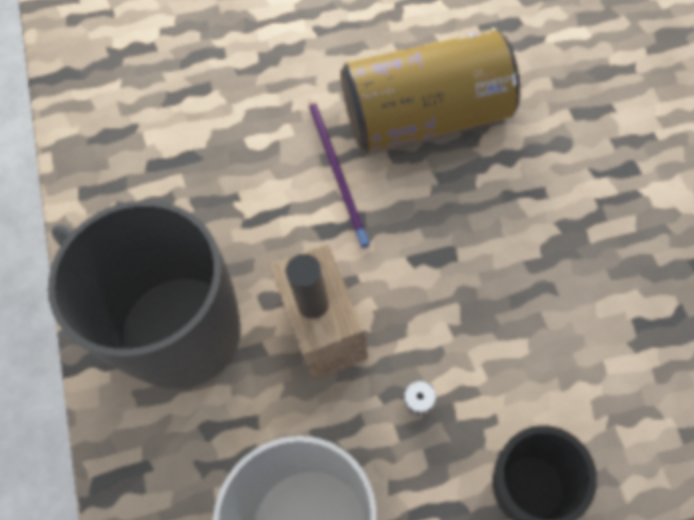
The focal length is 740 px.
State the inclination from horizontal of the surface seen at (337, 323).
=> approximately 1 deg
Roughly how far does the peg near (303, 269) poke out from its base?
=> approximately 5.2 centimetres
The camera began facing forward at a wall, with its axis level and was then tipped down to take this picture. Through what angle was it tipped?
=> approximately 65 deg
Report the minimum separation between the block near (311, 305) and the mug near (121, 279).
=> approximately 2.5 centimetres
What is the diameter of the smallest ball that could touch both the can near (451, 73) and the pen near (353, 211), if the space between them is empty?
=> approximately 1.7 centimetres
